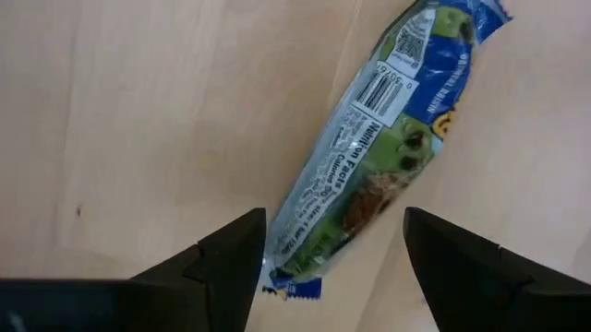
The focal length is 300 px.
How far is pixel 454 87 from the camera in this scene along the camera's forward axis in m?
0.100

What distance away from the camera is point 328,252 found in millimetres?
110

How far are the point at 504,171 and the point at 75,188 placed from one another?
17.9cm

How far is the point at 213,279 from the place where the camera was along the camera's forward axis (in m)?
0.062

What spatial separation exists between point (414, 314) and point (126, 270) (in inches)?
5.22

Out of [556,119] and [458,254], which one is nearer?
[458,254]

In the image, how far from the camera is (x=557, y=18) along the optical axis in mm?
116

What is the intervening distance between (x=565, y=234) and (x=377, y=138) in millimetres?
113

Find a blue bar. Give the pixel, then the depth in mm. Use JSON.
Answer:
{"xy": [379, 158], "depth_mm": 103}

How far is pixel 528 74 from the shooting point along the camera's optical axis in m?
0.120

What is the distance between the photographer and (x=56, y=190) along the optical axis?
4.60 inches

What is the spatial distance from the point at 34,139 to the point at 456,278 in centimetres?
14.9

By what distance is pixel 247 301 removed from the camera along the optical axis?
3.34 inches

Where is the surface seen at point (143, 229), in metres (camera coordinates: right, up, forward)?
(-0.064, -0.025, 0.123)

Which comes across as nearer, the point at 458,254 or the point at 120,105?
the point at 458,254

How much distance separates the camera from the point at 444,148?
12.5 centimetres

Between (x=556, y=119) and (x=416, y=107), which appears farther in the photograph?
(x=556, y=119)

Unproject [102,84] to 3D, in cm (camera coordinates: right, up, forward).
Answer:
(-7.2, 3.1, 10.9)
